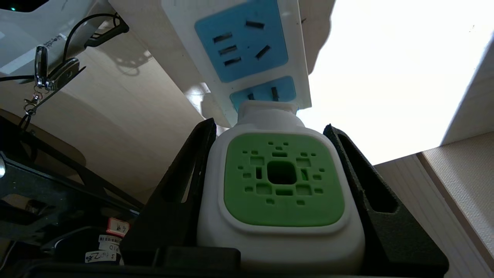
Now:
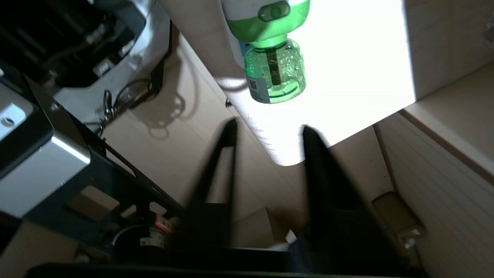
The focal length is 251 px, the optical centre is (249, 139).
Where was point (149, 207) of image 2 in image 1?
[100, 213]
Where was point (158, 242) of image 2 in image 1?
[109, 255]
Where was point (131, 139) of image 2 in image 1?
[95, 75]
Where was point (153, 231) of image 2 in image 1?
[104, 241]
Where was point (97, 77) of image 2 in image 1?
[39, 0]
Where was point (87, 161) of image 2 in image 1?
[2, 172]
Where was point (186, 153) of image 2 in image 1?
[161, 99]
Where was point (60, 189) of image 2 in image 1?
out of view
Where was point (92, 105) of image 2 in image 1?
[35, 38]
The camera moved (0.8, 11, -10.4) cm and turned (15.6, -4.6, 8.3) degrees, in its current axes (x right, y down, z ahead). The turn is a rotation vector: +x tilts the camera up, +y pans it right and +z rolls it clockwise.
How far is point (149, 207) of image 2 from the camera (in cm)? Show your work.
Same point in image 1: (100, 213)
Lens distortion: small
With the camera's turn undone = (100, 213) rotated by (-15.6, 4.6, -8.3) degrees = (126, 313)
Shift in y = 313 - 207 = 106 px
Pixels from centre = 313 - 139 = 174 px
Depth = (focal length * move down - pixels from centre * move ahead) / shift = (251 * 11 - 174 * (-10.4)) / 106 = (2761 - (-1809.6)) / 106 = 4570.6 / 106 = 43.1 cm
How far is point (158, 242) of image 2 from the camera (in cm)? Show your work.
Same point in image 1: (109, 255)
Lens distortion: small
With the camera's turn undone = (109, 255) rotated by (-15.6, 4.6, -8.3) degrees = (136, 367)
Shift in y = 367 - 242 = 125 px
Pixels from centre = 367 - 139 = 228 px
Depth = (focal length * move down - pixels from centre * move ahead) / shift = (251 * 11 - 228 * (-10.4)) / 125 = (2761 - (-2371.2)) / 125 = 5132.2 / 125 = 41.1 cm
